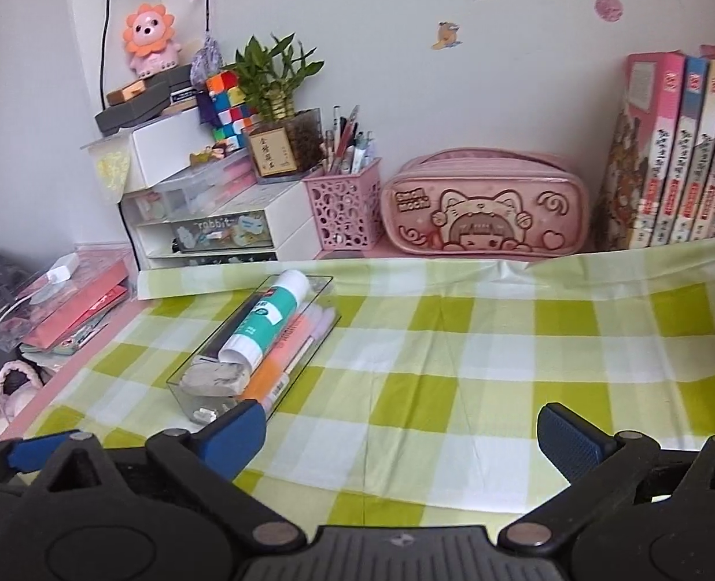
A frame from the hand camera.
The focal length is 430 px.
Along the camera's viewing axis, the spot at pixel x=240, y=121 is 513 mm out.
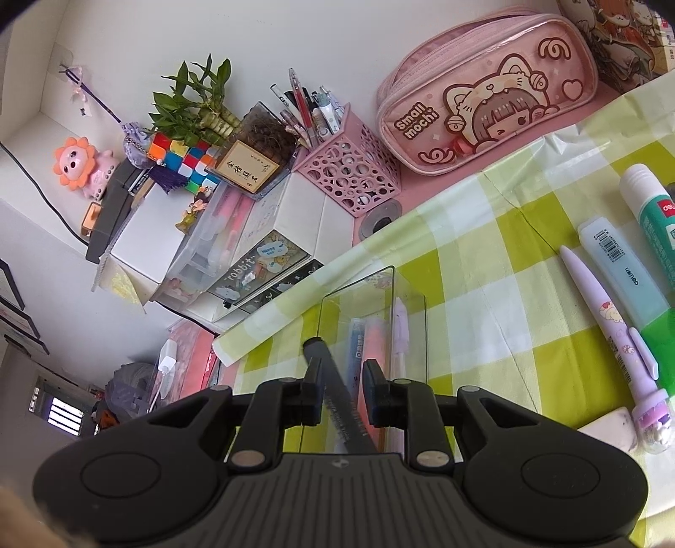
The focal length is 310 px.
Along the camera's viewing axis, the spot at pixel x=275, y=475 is 52 mm out.
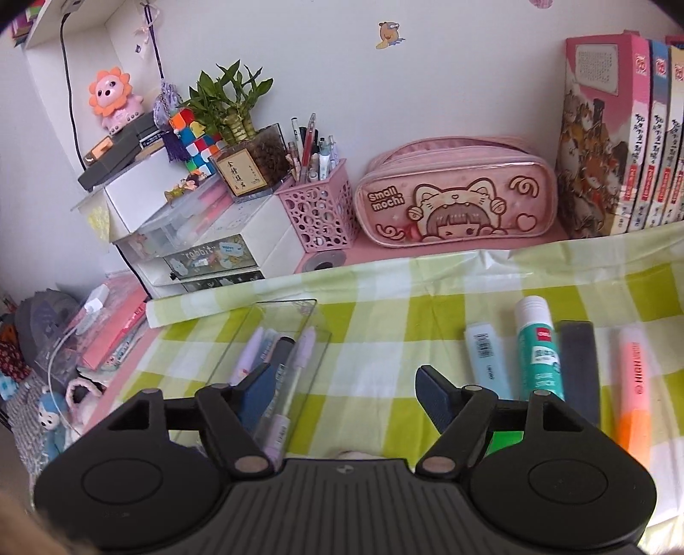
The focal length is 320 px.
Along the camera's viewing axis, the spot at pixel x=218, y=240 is 336 mm out.
